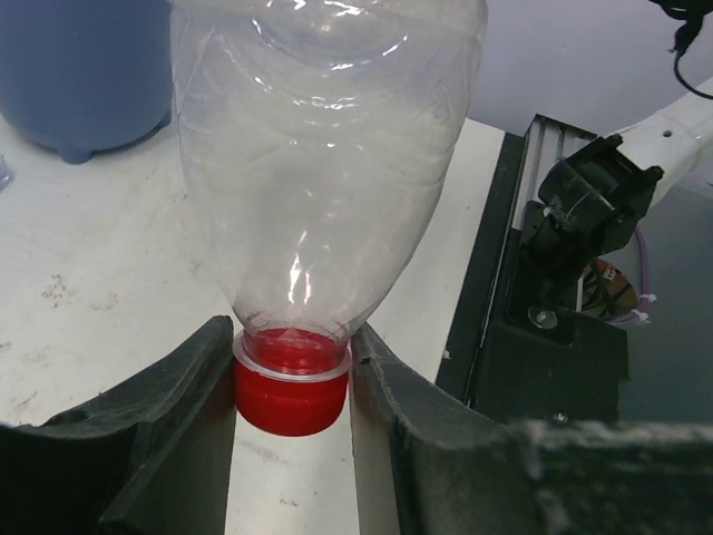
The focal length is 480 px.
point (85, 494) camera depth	49 millimetres
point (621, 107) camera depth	715 millimetres
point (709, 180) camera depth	734 millimetres
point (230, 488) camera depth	349 millimetres
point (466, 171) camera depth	652 millimetres
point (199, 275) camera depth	461 millimetres
